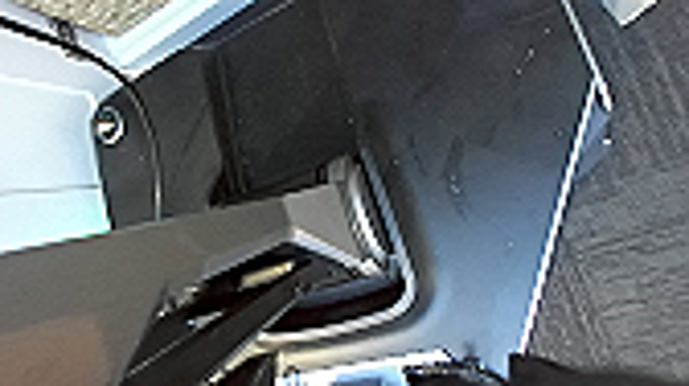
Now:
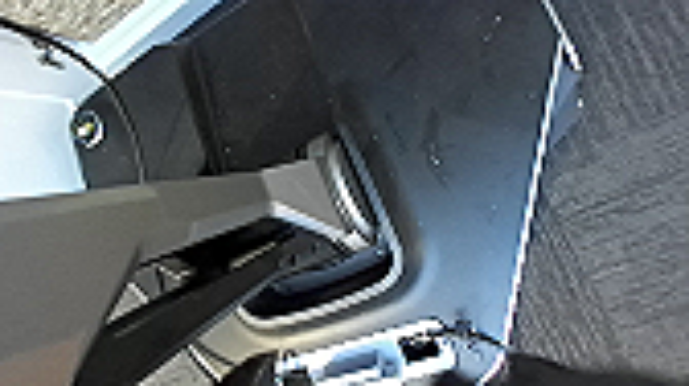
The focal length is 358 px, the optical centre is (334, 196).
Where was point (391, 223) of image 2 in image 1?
[407, 252]
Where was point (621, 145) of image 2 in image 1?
[642, 183]
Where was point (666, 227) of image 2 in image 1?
[685, 269]
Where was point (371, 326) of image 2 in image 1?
[377, 351]
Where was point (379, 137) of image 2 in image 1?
[400, 162]
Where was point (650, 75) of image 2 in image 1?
[678, 115]
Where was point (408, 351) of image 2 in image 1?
[412, 379]
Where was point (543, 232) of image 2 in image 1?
[555, 264]
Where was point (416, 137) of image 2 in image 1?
[438, 165]
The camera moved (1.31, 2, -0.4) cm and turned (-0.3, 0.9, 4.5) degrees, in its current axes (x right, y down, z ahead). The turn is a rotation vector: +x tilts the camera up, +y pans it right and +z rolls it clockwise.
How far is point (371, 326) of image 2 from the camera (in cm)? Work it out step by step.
Same point in image 1: (377, 351)
Lens distortion: small
Corrected for the turn = (377, 351) rotated by (0.3, -0.9, -4.5) degrees = (383, 345)
Disparity in y = 345 - 326 = 19 px
Pixels from centre = 345 - 196 = 149 px
Depth = (focal length * move down - pixels from centre * move ahead) / disparity = (358 * 2 - 149 * (-0.4)) / 19 = (716 - (-59.6)) / 19 = 775.6 / 19 = 40.8 cm
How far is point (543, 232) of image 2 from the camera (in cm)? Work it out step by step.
Same point in image 1: (555, 264)
Lens distortion: small
Corrected for the turn = (555, 264) rotated by (0.3, -0.9, -4.5) degrees = (552, 244)
Disparity in y = 244 - 232 = 12 px
Pixels from centre = 244 - 196 = 48 px
Depth = (focal length * move down - pixels from centre * move ahead) / disparity = (358 * 2 - 48 * (-0.4)) / 12 = (716 - (-19.2)) / 12 = 735.2 / 12 = 61.3 cm
